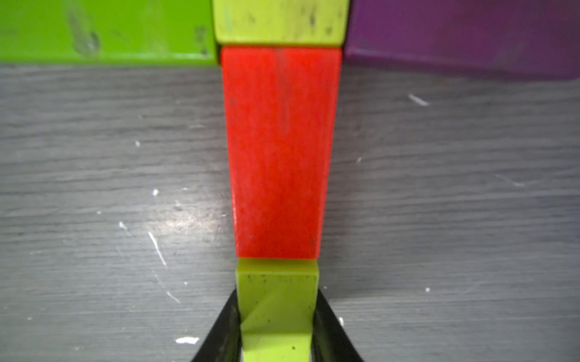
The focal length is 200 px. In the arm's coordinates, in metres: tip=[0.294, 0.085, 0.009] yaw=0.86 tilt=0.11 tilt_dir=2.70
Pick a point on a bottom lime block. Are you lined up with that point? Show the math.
Bottom lime block: at (278, 282)
Spot straight below the gripper: (281, 298)
Error right in the picture ≈ -0.001 m
Error up in the picture ≈ 0.026 m
Picture right, in the arm's axes = (cos(yaw), sin(yaw)) = (cos(0.86), sin(0.86)) = (0.652, 0.758)
Picture up, in the arm's axes = (-sin(yaw), cos(yaw)) = (-0.758, 0.652)
Move = error right × picture right + error up × picture up = -0.001 × (0.652, 0.758) + 0.026 × (-0.758, 0.652) = (-0.020, 0.016) m
Target = tip + move = (0.294, 0.085) + (-0.020, 0.016) = (0.274, 0.101) m
Distance to move = √((-0.020)² + 0.016²) = 0.026 m
Lined up (within 0.02 m)? 0.026 ≥ 0.02, so no
